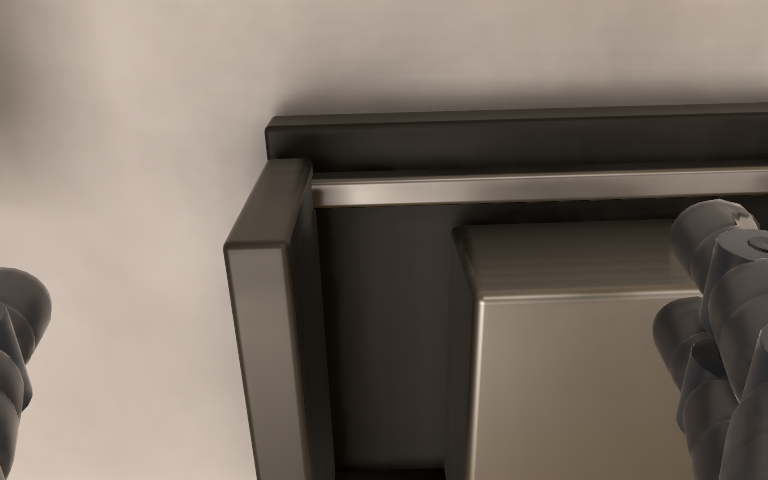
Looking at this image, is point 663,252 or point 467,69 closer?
point 663,252

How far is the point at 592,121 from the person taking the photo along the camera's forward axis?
0.618ft

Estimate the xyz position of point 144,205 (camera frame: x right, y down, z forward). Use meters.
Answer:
(-0.087, -0.013, 0.214)

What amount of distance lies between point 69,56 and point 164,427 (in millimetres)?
156

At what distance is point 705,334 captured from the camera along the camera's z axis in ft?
0.39

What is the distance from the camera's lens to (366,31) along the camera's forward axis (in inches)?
7.55

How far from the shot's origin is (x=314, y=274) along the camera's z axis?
0.18 metres

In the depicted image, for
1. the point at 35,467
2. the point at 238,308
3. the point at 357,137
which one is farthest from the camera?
the point at 35,467

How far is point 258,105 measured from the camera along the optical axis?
201 mm

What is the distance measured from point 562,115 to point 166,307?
16.4cm

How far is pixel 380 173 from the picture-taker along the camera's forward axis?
0.618ft

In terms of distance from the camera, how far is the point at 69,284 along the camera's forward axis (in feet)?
0.74

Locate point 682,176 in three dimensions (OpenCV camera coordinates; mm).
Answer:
(95, -20, 186)

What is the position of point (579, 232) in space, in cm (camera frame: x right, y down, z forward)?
(6.4, -0.2, 19.2)

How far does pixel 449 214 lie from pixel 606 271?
0.182 feet

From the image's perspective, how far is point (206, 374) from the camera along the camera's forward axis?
245 mm

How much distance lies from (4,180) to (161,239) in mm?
57

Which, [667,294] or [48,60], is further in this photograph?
[48,60]

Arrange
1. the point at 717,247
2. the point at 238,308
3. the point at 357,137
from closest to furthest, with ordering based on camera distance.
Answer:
1. the point at 717,247
2. the point at 238,308
3. the point at 357,137

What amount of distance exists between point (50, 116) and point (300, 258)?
11.5cm

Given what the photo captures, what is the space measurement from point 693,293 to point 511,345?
0.05m

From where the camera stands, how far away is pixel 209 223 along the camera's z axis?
218mm

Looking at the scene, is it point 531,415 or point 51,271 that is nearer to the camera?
point 531,415
